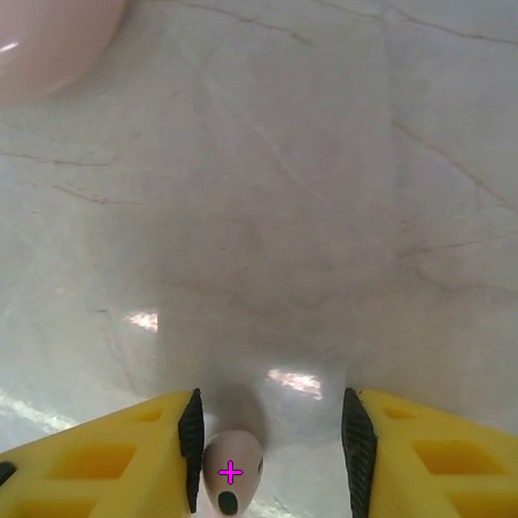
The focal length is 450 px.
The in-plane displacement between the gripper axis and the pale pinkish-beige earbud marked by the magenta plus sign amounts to 0.8 cm left and 0.5 cm down.
